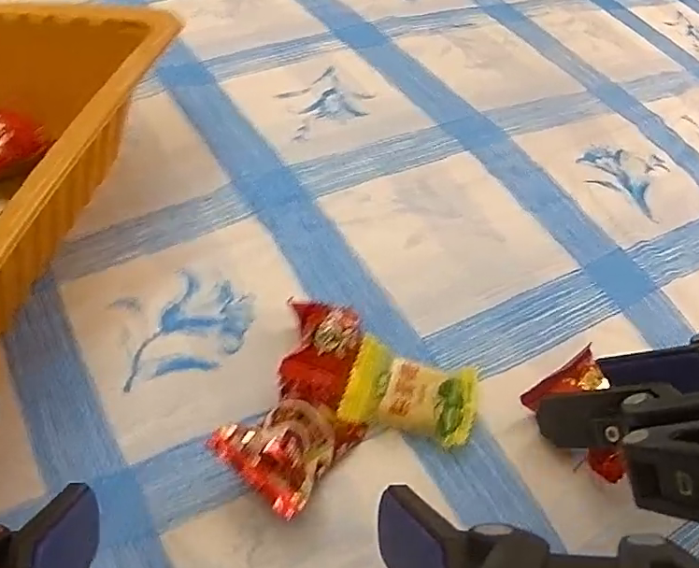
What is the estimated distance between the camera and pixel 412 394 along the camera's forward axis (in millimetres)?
235

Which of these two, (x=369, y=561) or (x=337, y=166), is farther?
(x=337, y=166)

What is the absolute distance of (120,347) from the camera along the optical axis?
24.9cm

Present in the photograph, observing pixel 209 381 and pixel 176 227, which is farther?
pixel 176 227

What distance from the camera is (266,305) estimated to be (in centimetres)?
26.9

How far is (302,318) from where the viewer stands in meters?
0.253

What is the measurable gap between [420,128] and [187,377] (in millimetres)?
188

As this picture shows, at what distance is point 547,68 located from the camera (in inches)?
16.50

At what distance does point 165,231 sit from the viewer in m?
0.290

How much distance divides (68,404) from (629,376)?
0.642ft

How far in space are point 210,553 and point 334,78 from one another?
0.892 ft

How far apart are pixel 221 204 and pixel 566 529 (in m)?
0.196

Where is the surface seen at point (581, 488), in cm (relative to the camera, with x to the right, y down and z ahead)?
(8.4, 7.0, 23.1)

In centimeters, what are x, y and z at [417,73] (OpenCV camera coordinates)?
(4.2, -12.2, 39.4)

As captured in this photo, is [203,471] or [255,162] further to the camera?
[255,162]

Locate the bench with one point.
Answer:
[444, 185]

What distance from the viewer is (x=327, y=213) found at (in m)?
0.306

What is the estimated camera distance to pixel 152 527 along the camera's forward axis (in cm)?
20.5
